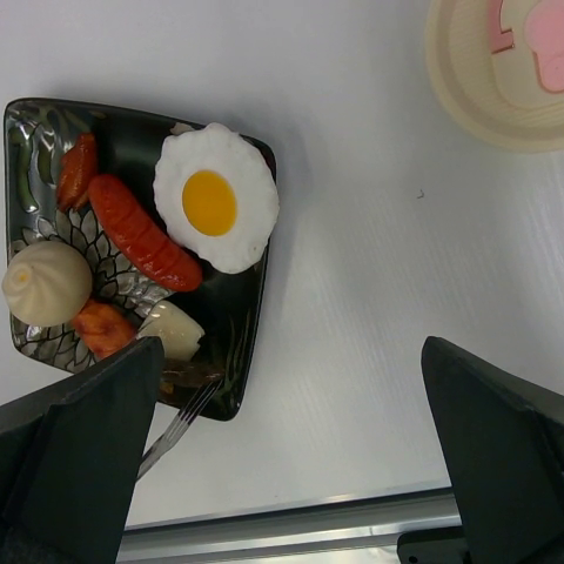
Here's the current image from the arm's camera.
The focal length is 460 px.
[request] Scanning the photo from top to bottom, which of the pale cube at pixel (174, 331) or the red sausage would you reach first?
a: the red sausage
b: the pale cube
[reply] a
[request] From the wrist camera's view, which side of the red sausage faces toward the gripper: right or left?
a: left
b: right
[reply] b
[request] After mirroring the image left-to-right, which would appear higher, the fried egg at pixel (215, 200) or the pale cube at pixel (174, 331)?
a: the fried egg
b: the pale cube
[reply] a
[request] Which side of the red sausage would you tap to send it toward the middle of the picture, left or right?
a: left
b: right
[reply] a
[request] To bring the pale cube at pixel (174, 331) and the gripper together by moving only the pale cube at pixel (174, 331), which way should it go in the camera view: right or left?
a: right
b: left
[reply] a
